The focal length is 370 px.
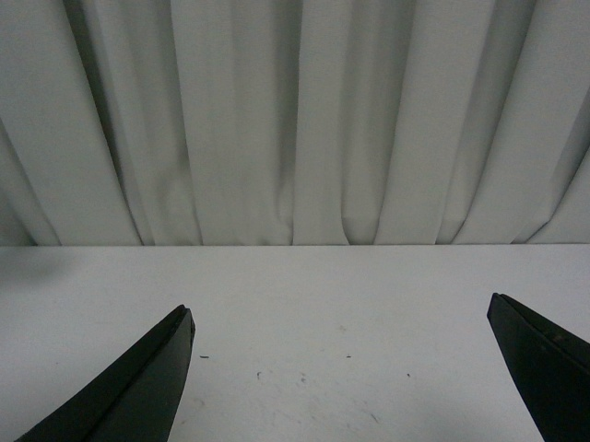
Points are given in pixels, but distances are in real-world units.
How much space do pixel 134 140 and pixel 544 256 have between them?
24.84 inches

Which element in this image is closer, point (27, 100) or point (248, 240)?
point (27, 100)

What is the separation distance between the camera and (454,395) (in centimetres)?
36.7

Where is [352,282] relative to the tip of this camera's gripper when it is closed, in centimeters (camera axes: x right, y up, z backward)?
(7.4, -5.9, -42.5)

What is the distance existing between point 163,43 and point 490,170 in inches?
17.85

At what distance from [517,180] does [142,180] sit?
0.53m

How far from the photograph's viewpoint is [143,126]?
47.3 cm

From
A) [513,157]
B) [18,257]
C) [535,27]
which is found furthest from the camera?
[18,257]

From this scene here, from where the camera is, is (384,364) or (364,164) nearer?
(384,364)

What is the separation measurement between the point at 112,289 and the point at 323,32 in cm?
43.7

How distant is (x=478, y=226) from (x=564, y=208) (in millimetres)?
121

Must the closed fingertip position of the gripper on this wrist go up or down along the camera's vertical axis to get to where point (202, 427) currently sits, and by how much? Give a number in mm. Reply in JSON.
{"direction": "down", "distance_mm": 167}

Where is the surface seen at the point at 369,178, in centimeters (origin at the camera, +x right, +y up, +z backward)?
(10.6, 6.8, -52.9)

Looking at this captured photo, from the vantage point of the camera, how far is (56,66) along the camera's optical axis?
435 mm

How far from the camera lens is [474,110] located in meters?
0.47

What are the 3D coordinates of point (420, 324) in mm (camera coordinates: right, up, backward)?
(155, -123, -453)

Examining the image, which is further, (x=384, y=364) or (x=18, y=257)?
(x=18, y=257)

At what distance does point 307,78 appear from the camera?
1.404ft

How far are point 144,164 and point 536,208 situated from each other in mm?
567

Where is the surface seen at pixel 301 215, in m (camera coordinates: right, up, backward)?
(0.010, 0.014, -0.559)

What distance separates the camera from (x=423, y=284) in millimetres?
517

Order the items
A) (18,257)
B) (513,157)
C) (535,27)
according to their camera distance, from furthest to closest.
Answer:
(18,257) → (513,157) → (535,27)

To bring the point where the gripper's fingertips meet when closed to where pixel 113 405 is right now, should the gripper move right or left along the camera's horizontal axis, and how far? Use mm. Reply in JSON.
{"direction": "left", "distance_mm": 40}

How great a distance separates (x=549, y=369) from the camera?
7.8 centimetres

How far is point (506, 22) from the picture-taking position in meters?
0.41

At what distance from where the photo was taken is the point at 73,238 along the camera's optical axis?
0.61 m

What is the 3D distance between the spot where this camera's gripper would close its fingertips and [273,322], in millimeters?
375
